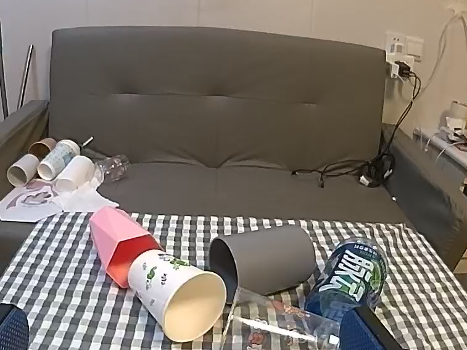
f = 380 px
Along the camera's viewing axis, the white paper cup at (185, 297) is 32 cm out.
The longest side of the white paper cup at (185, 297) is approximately 9 cm.
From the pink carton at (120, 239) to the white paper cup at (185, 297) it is 10 cm.
